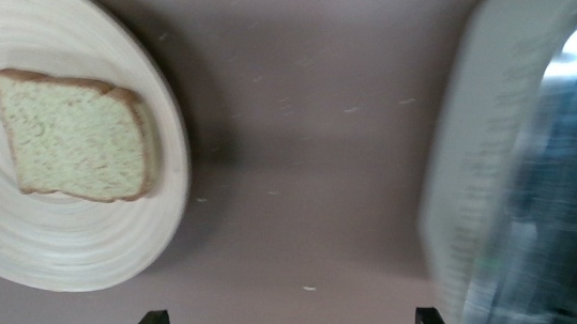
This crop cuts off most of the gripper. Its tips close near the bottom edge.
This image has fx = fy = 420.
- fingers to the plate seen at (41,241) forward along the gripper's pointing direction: 26 cm.
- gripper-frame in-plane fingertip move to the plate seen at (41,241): Left by 28 cm, down by 5 cm.
